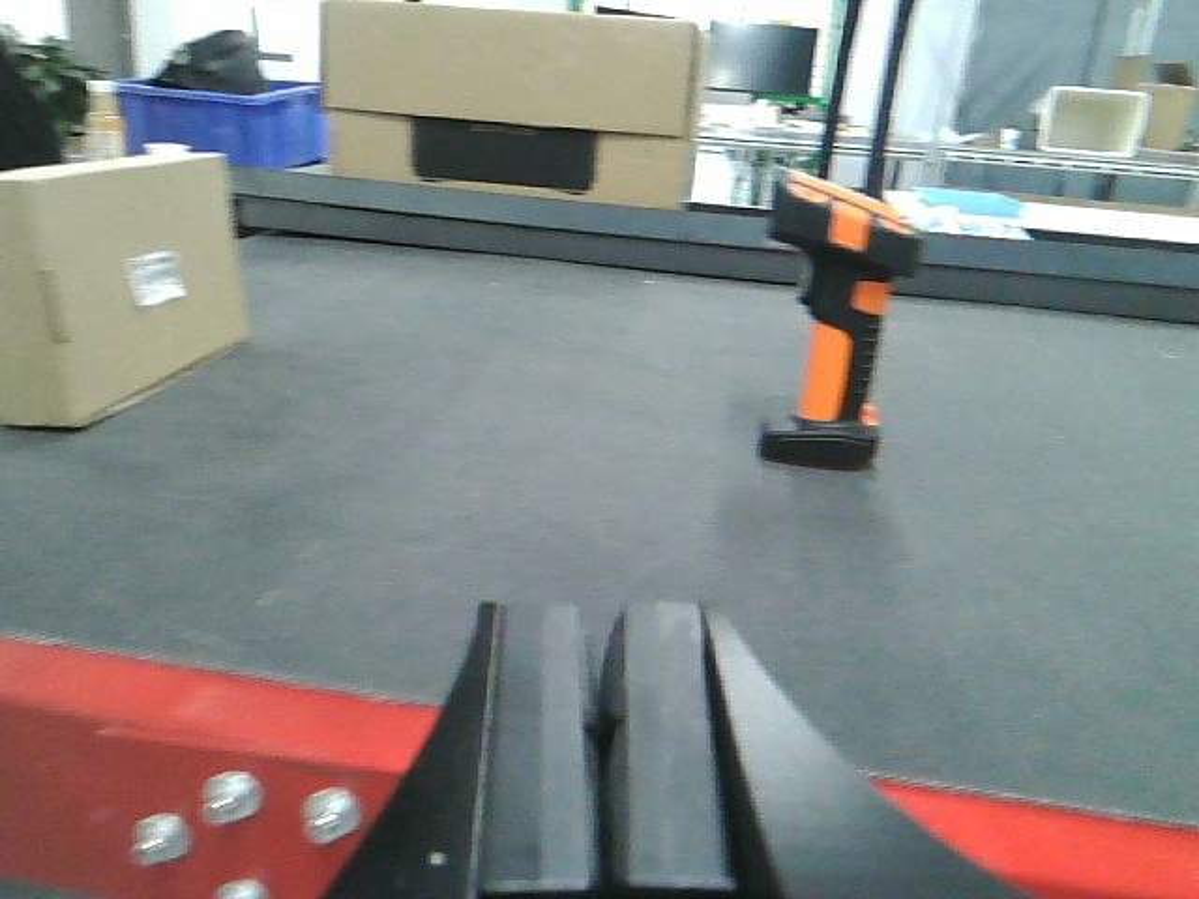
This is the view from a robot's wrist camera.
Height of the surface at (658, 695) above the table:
171 mm.
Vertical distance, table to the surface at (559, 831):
171 mm.
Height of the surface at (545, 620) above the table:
171 mm.
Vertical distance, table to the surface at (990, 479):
0 mm.
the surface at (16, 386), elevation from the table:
33 mm.
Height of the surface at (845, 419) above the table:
34 mm.
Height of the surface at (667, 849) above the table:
170 mm.
